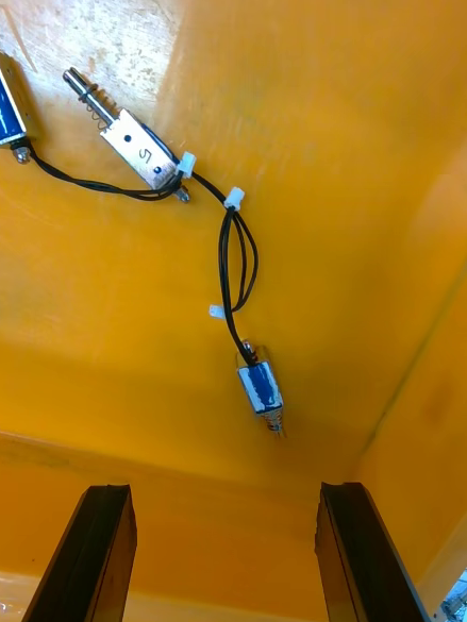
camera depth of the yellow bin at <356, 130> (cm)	16.9
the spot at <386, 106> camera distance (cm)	16.7
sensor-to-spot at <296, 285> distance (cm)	19.4
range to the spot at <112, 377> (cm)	20.6
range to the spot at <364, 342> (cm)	20.8
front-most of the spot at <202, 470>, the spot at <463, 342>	spot at <463, 342>
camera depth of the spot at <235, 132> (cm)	16.6
